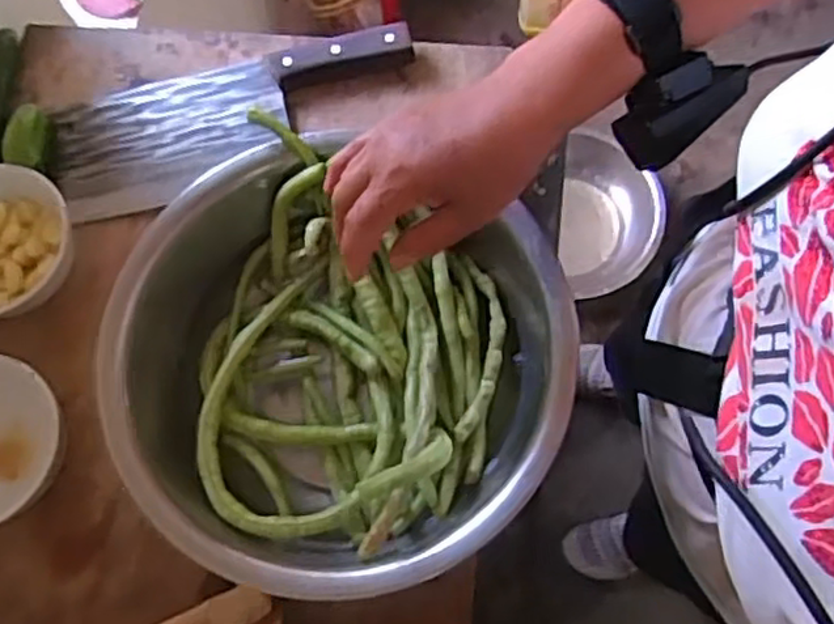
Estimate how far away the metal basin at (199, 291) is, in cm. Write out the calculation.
Edge pixels: (95, 370), (575, 370)
True size parallel to the image plane ≈ 31.2 cm
Size in pixels = 575 - 95 = 480 px
Focal length ≈ 830 px
Distance = focal length × true size / size in pixels = 830 × 31.2 / 480 = 54.0 cm
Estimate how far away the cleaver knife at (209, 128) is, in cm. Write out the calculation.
Edge pixels: (55, 158), (412, 57)
True size parallel to the image plane ≈ 28.4 cm
Size in pixels = √((412 - 55)² + (158 - 57)²) = 371 px
Distance = focal length × true size / size in pixels = 830 × 28.4 / 371 = 63.5 cm
